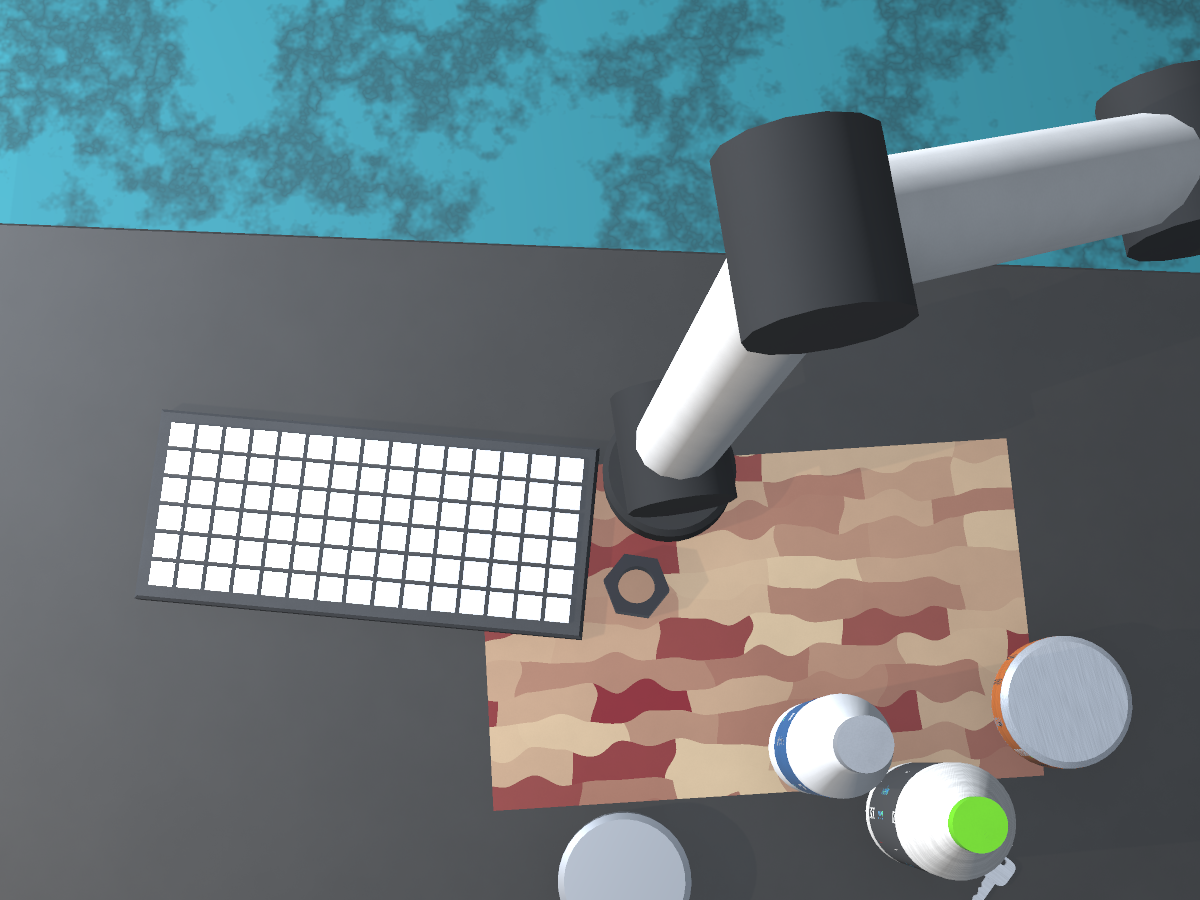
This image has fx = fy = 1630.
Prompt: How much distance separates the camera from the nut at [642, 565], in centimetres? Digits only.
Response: 108.5

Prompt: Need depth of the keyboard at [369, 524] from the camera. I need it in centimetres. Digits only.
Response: 109.6

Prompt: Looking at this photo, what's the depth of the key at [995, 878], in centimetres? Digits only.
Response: 106.2

